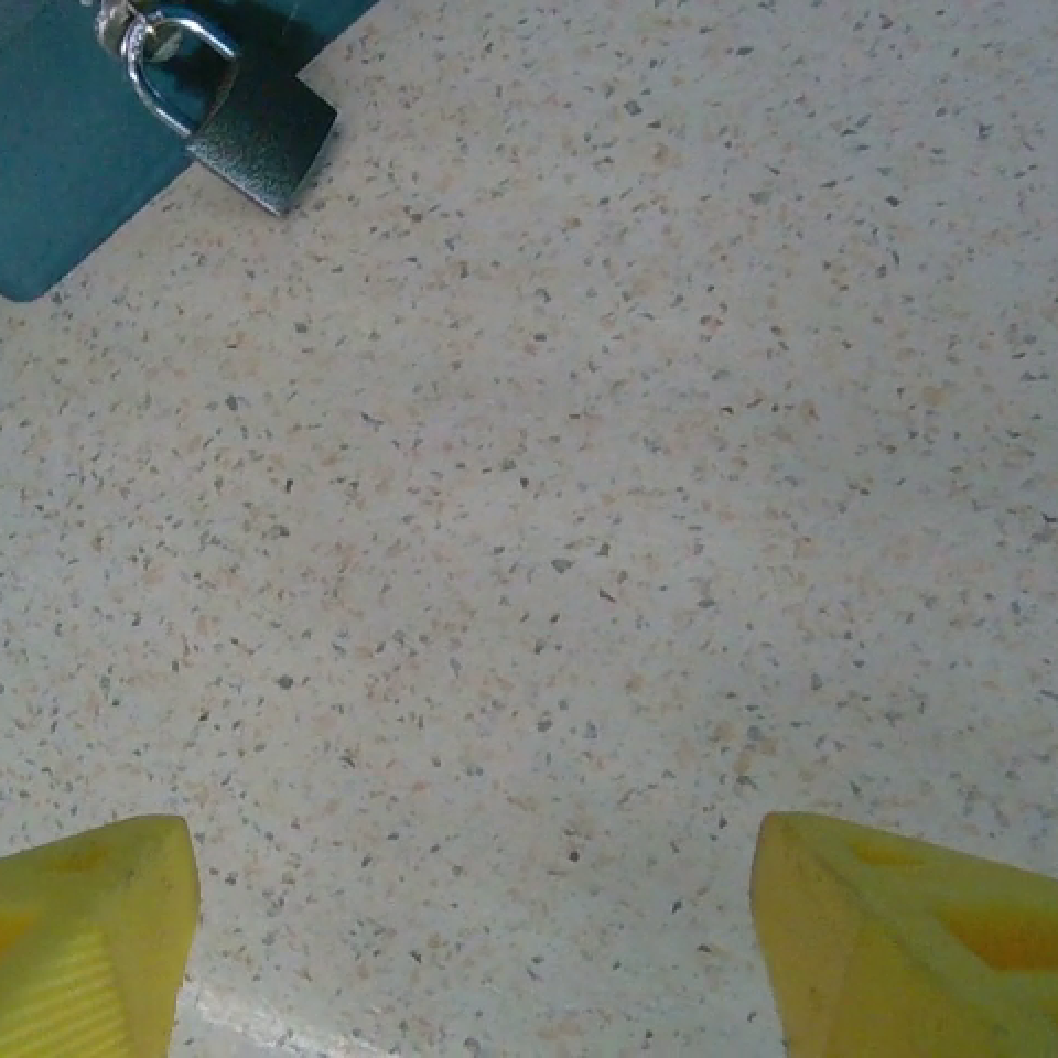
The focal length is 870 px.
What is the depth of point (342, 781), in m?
0.195
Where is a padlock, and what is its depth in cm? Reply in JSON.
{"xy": [263, 133], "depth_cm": 21.5}
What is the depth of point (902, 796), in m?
0.163
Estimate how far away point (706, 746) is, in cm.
17.5
